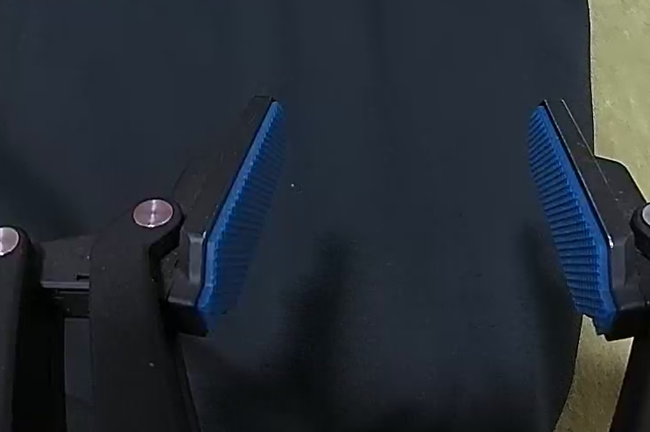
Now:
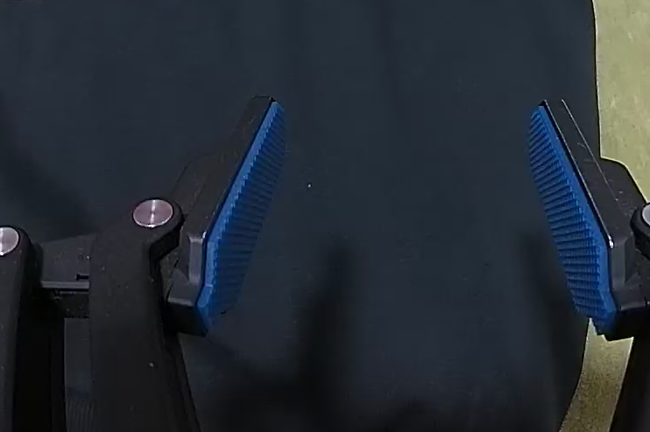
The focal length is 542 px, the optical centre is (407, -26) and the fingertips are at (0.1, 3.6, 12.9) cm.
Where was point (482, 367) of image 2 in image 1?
[471, 370]
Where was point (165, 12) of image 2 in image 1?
[150, 4]
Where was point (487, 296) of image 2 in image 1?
[475, 300]
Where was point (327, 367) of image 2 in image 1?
[322, 369]
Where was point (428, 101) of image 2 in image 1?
[417, 98]
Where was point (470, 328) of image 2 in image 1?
[458, 331]
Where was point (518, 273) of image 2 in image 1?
[515, 272]
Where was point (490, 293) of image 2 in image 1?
[478, 297]
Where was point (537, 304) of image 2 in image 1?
[533, 305]
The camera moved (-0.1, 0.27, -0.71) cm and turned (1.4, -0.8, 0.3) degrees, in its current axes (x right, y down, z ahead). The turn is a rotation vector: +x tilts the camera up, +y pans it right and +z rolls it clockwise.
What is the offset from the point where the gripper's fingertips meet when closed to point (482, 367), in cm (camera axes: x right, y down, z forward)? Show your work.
Same point in image 1: (471, 370)
Lens distortion: too large to triangulate
Depth by eye ≈ 13.4 cm
Right of the camera ≈ 2.3 cm
Down from the camera ≈ 12.2 cm
From the fingertips = (right, down, depth) - fingertips = (2.3, 12.2, 13.4) - (0.1, 3.6, 12.9) = (2.2, 8.6, 0.5) cm
If I closed now, would that point be between the fingertips? no
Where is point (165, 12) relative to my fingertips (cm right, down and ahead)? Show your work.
Same point in image 1: (150, 4)
Lens distortion: too large to triangulate
Depth by eye ≈ 26.4 cm
Right of the camera ≈ -12.8 cm
Down from the camera ≈ 2.0 cm
From the fingertips = (right, down, depth) - fingertips = (-12.8, 2.0, 26.4) - (0.1, 3.6, 12.9) = (-12.9, -1.6, 13.5) cm
If I closed now, would that point be between the fingertips? no
